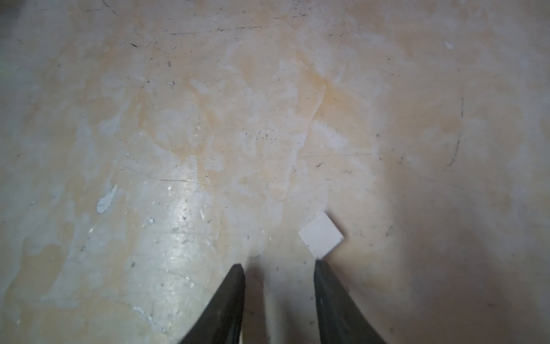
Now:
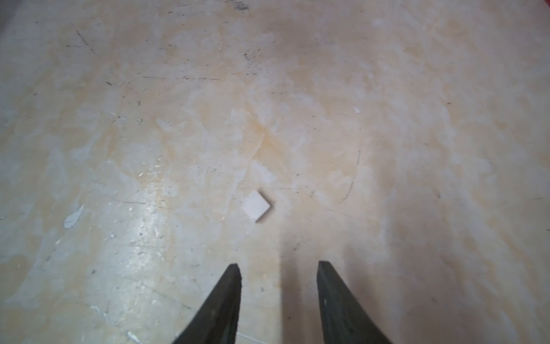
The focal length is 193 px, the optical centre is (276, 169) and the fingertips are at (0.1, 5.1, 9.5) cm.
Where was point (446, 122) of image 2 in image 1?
out of view
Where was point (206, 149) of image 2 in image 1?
[253, 110]
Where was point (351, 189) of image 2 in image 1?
[457, 150]
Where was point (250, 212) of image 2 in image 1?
[318, 186]
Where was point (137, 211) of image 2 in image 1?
[177, 190]
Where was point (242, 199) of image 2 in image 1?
[306, 170]
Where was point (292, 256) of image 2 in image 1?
[384, 245]
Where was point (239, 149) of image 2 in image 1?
[294, 108]
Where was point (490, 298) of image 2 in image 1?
out of view
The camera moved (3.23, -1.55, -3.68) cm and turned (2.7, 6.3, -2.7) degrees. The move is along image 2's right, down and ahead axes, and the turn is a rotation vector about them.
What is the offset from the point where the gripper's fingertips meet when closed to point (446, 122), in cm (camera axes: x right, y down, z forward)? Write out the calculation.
Same point in image 1: out of view, so can't triangulate
Depth by eye ≈ 19.5 cm
Right of the camera ≈ 17.2 cm
Down from the camera ≈ -4.4 cm
From the fingertips = (right, down, depth) - fingertips = (17.2, -4.4, 19.5) - (0.1, 5.1, 9.5) = (17.1, -9.5, 10.0) cm
Between the fingers? no
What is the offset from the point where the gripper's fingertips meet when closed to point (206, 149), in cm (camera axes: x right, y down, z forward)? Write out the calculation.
Same point in image 1: (253, 110)
Lens distortion: small, but non-square pixels can throw off triangulation
Depth by eye ≈ 16.6 cm
Right of the camera = (x - centre x) * depth / focal length = (206 - 276) * 16.6 / 193 = -6.0 cm
Down from the camera = (y - centre y) * depth / focal length = (149 - 169) * 16.6 / 193 = -1.7 cm
From the fingertips = (right, down, depth) - fingertips = (-6.0, -1.7, 16.6) - (0.1, 5.1, 9.5) = (-6.1, -6.8, 7.1) cm
Between the fingers? no
